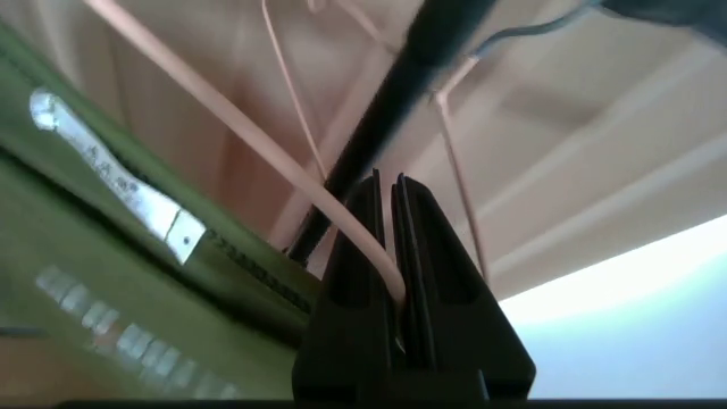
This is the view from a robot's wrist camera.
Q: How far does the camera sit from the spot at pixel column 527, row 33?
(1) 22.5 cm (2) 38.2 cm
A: 2
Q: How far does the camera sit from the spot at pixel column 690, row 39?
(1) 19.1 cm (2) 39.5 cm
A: 2
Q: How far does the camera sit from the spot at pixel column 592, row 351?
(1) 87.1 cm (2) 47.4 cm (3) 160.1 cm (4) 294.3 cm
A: 1
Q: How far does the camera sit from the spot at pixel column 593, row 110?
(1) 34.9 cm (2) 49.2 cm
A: 2
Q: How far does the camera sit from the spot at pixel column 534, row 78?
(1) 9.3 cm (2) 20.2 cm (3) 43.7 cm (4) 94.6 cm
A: 3
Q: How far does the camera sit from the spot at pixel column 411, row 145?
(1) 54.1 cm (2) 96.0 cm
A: 1
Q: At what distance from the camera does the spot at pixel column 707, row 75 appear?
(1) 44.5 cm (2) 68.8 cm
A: 1
